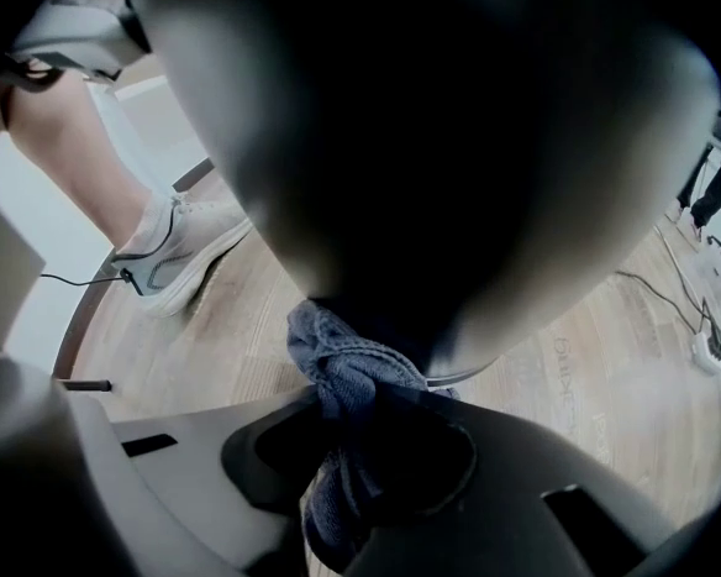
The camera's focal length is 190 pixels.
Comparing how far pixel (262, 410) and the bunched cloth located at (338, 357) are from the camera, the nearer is pixel (262, 410).
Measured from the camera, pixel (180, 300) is 0.196 metres away.
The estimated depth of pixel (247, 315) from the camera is 0.211 metres.
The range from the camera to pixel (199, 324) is 0.213 metres.
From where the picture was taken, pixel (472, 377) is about 0.138 metres away.
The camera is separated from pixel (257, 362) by 0.176 metres.
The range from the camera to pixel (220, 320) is 0.212 metres.
